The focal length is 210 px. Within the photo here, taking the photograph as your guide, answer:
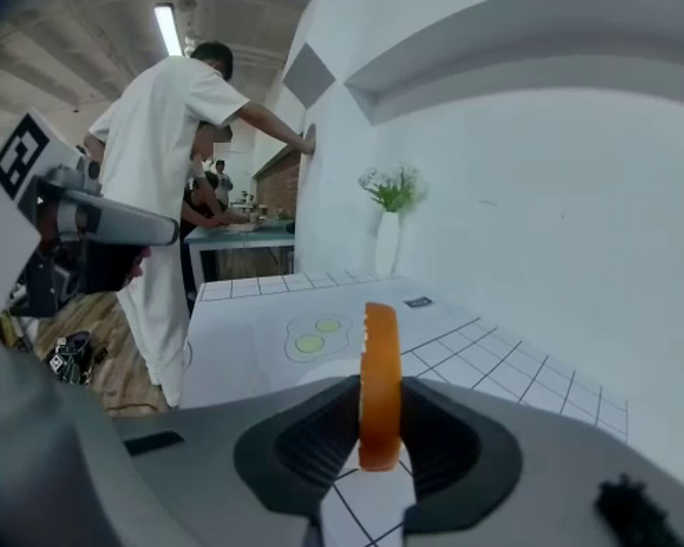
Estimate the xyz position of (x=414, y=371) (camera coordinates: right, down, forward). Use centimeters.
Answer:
(10.9, 15.5, 29.5)

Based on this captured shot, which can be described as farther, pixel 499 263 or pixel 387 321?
pixel 499 263

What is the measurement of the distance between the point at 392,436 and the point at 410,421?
0.016 metres

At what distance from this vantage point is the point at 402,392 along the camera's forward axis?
0.316 ft

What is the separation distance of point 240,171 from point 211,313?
5153 millimetres

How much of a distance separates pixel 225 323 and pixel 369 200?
0.719 metres

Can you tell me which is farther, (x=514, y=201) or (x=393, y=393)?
(x=514, y=201)

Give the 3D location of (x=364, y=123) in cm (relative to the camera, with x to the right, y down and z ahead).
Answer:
(7.6, -64.4, 78.4)

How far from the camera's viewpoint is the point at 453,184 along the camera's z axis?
0.487m

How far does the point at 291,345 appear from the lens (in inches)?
13.61

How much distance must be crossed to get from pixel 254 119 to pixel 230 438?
36.15 inches

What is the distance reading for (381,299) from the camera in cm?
52.7

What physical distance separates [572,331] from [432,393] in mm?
442

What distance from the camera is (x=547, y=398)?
20.4 centimetres

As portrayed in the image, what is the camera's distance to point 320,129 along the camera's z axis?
814 mm

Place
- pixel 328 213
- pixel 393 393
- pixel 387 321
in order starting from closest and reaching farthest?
pixel 393 393, pixel 387 321, pixel 328 213

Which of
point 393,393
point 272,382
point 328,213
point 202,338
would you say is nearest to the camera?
point 393,393

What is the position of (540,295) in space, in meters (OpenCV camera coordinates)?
(0.407, 0.048, 0.313)

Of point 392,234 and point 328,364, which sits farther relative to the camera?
point 392,234

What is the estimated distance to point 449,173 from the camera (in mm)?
493

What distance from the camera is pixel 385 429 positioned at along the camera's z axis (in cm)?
9.3

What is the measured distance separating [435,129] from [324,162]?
0.440 meters

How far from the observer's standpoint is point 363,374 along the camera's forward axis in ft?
0.342
